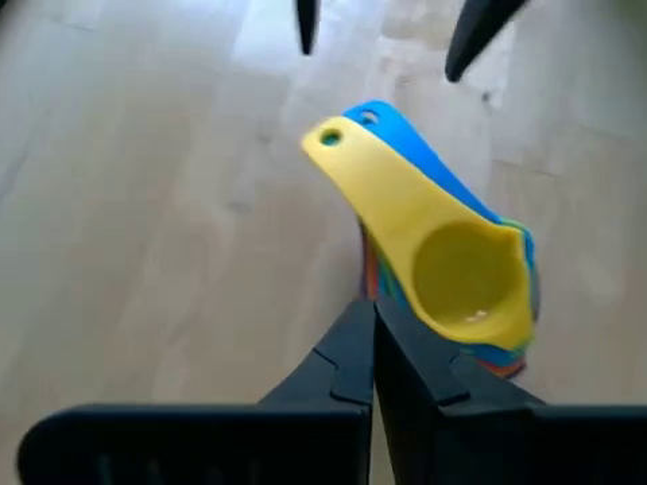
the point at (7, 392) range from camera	23 centimetres.
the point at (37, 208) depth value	26 centimetres.
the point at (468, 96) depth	30 centimetres.
